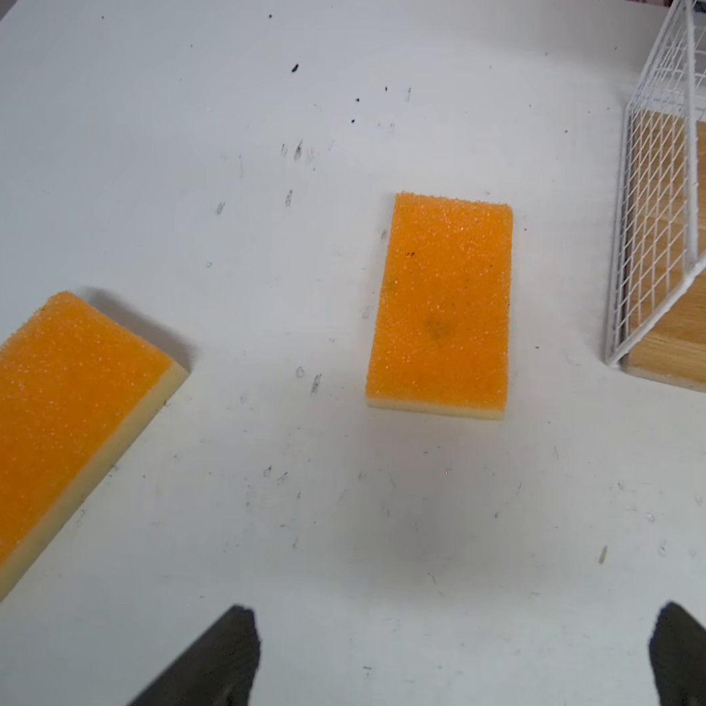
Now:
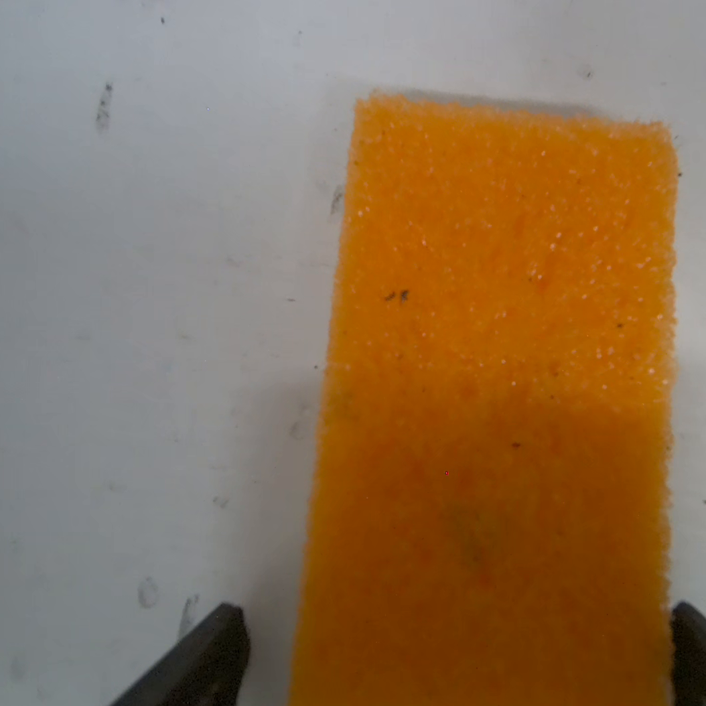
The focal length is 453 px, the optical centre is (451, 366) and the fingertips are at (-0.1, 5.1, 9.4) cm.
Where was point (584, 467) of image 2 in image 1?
[477, 310]
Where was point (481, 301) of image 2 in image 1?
[441, 257]
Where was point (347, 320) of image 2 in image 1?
[392, 260]
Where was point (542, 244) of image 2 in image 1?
[463, 240]
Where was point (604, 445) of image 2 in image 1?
[486, 303]
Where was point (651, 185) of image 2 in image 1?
[503, 223]
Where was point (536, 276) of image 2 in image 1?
[461, 250]
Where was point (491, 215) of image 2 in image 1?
[445, 231]
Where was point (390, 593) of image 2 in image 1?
[406, 347]
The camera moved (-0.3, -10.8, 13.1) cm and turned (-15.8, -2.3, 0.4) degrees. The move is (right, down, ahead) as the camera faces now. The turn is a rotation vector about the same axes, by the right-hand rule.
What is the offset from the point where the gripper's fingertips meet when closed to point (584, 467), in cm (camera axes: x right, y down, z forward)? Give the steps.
Same point in image 1: (477, 310)
Lens distortion: small
With the camera's turn undone = (477, 310) rotated by (15.8, 2.3, -0.4) degrees = (497, 174)
Parallax in y = 174 - 467 = -293 px
Pixels from centre = 174 - 366 = -192 px
Depth = (focal length * move down - pixels from centre * move ahead) / parallax = (453 * (-10.8) - (-192) * 13.1) / (-293) = (-4892.4 - (-2515.2)) / (-293) = -2377.2 / (-293) = 8.1 cm
Right of the camera = (x - centre x) * depth / focal length = (584 - 451) * 8.1 / 453 = 2.4 cm
Down from the camera = (y - centre y) * depth / focal length = (467 - 366) * 8.1 / 453 = 1.8 cm
Offset = (right, down, depth) - fingertips = (2.4, 1.8, 8.1) - (-0.1, 5.1, 9.4) = (2.5, -3.3, -1.3) cm
Is that point where the fingertips would close? no
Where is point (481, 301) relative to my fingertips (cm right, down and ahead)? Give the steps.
Same point in image 1: (441, 257)
Lens distortion: small, but non-square pixels can throw off triangulation
Depth by eye: about 8.9 cm
Right of the camera = (x - centre x) * depth / focal length = (481 - 451) * 8.9 / 453 = 0.6 cm
Down from the camera = (y - centre y) * depth / focal length = (301 - 366) * 8.9 / 453 = -1.3 cm
Offset = (right, down, depth) - fingertips = (0.6, -1.3, 8.9) - (-0.1, 5.1, 9.4) = (0.7, -6.4, -0.5) cm
Is that point where the fingertips would close? no
